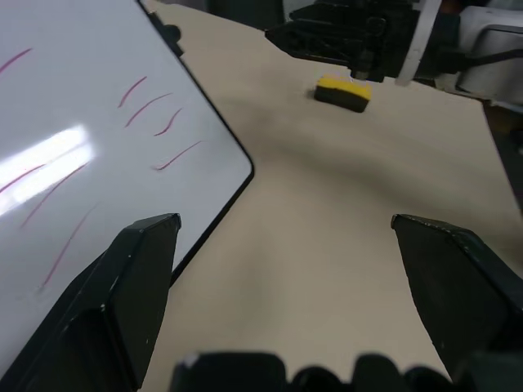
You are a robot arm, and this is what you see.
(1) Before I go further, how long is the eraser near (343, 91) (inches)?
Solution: 2.9 inches
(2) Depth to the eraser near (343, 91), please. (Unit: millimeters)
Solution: 427 millimeters
